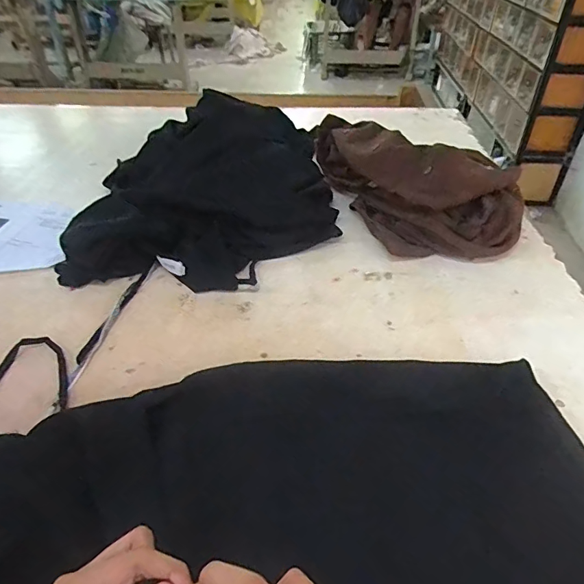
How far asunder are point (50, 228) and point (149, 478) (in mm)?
535

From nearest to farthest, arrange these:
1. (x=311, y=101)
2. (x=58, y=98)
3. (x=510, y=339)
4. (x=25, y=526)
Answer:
(x=25, y=526) → (x=510, y=339) → (x=311, y=101) → (x=58, y=98)

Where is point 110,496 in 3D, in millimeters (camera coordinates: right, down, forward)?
(-154, 173, 390)

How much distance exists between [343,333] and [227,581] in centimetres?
36.1

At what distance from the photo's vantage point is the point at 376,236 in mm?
720

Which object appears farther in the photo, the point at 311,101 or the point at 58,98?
the point at 58,98

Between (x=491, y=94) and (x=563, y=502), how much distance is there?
243.5cm

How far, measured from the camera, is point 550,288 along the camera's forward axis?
0.631 metres

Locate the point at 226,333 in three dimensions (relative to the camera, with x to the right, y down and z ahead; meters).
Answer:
(-0.081, 0.051, 0.568)

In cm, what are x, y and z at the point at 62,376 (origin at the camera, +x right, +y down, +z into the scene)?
(-25.6, 9.4, 51.2)

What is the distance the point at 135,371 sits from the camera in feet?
1.724

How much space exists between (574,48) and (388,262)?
1749 mm

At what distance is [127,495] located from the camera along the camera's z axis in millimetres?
391

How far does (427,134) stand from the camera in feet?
3.292

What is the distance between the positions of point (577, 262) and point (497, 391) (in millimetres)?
1598

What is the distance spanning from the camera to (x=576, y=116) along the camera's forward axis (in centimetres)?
195.1

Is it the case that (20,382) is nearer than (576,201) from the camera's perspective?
Yes

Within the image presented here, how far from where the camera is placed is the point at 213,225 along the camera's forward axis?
0.699 metres

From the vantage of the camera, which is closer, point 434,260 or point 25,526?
point 25,526

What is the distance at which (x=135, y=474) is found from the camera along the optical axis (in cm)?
40.3

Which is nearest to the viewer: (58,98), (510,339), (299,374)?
(299,374)

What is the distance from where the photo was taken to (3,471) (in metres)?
0.411

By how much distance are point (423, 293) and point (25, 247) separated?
2.108 ft
